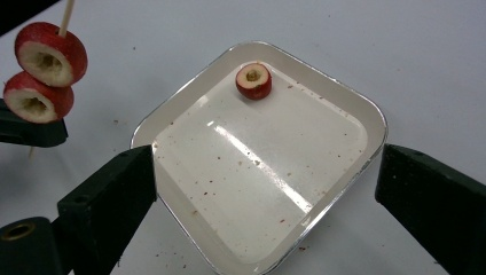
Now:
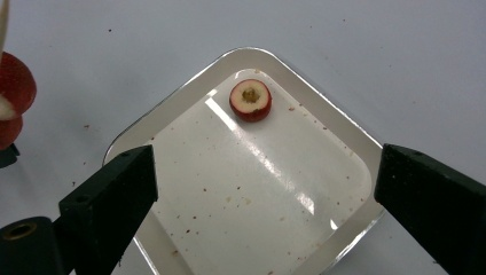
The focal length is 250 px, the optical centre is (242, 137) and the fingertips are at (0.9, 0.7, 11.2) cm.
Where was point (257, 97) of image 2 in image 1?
[258, 76]
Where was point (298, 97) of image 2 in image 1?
[295, 77]
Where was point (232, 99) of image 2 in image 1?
[237, 80]
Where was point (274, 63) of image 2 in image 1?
[272, 52]
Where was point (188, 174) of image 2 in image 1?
[204, 147]
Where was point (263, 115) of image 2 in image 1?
[265, 91]
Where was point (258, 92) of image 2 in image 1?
[259, 72]
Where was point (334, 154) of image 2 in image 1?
[331, 117]
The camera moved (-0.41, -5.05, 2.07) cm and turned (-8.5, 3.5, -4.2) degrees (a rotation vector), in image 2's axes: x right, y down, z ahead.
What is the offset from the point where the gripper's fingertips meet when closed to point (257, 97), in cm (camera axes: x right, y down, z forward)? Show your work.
Same point in image 1: (258, 76)
Lens distortion: small
Without the rotation = (258, 76) rotated by (8.5, -3.5, 4.2) degrees = (249, 36)
Shift in y = 36 - 97 = -61 px
Pixels from centre = 36 - 137 = -101 px
Depth = (focal length × move down - pixels from centre × move ahead) / shift = (250 × (-5.05) - (-101) × 2.07) / (-61) = (-1262.5 - (-209.07)) / (-61) = -1053.43 / (-61) = 17.3 cm
Right of the camera = (x - centre x) × depth / focal length = (257 - 242) × 17.3 / 250 = 1.0 cm
Down from the camera = (y - centre y) × depth / focal length = (97 - 137) × 17.3 / 250 = -2.8 cm
Offset = (right, down, depth) - fingertips = (1.0, -2.8, 17.3) - (0.9, 0.7, 11.2) = (0.1, -3.5, 6.1) cm
Is that point where the fingertips would close? no
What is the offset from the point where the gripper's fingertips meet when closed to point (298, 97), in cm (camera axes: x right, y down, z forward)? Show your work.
Same point in image 1: (295, 77)
Lens distortion: small
Without the rotation = (295, 77) rotated by (8.5, -3.5, 4.2) degrees = (287, 41)
Shift in y = 41 - 97 = -56 px
Pixels from centre = 41 - 137 = -96 px
Depth = (focal length × move down - pixels from centre × move ahead) / shift = (250 × (-5.05) - (-96) × 2.07) / (-56) = (-1262.5 - (-198.72)) / (-56) = -1063.78 / (-56) = 19.0 cm
Right of the camera = (x - centre x) × depth / focal length = (298 - 242) × 19.0 / 250 = 4.3 cm
Down from the camera = (y - centre y) × depth / focal length = (97 - 137) × 19.0 / 250 = -3.0 cm
Offset = (right, down, depth) - fingertips = (4.3, -3.0, 19.0) - (0.9, 0.7, 11.2) = (3.4, -3.7, 7.8) cm
Is that point where the fingertips would close? no
